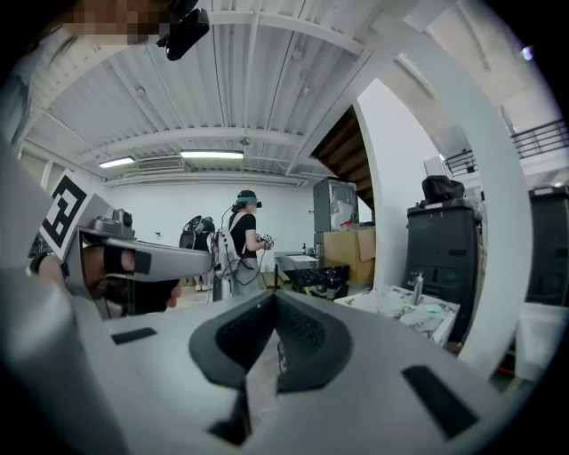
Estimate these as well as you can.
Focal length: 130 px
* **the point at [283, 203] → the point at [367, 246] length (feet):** 9.1
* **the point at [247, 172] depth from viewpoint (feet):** 10.3
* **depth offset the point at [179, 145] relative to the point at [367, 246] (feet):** 3.3
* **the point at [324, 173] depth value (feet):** 10.4
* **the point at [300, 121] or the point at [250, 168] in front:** point at [300, 121]
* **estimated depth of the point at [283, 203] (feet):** 11.8
